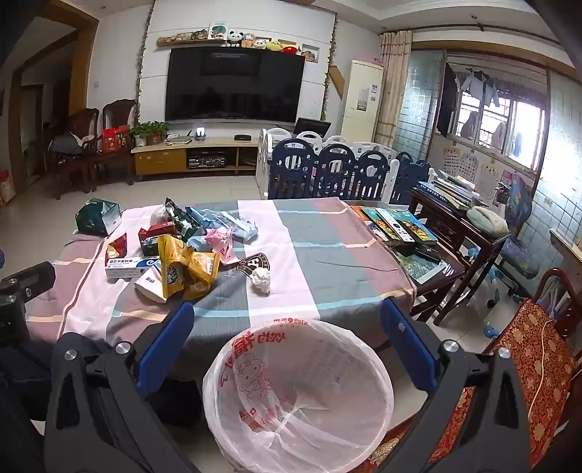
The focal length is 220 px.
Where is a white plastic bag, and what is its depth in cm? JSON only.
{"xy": [298, 392], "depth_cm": 42.7}
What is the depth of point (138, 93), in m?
1.861
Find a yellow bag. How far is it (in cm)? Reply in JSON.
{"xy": [183, 271], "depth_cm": 36.9}
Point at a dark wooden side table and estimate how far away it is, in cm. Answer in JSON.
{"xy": [454, 218], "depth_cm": 81.4}
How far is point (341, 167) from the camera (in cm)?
181.5
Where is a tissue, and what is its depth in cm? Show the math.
Pixel: (260, 279)
Opposite edges: (260, 267), (260, 291)
Size in pixels = 291 - 267 = 24 px
Real size ≈ 4.7 cm
Distance from the camera = focal length * real size / size in pixels = 220 * 4.7 / 24 = 43.1 cm
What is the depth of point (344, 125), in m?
2.540
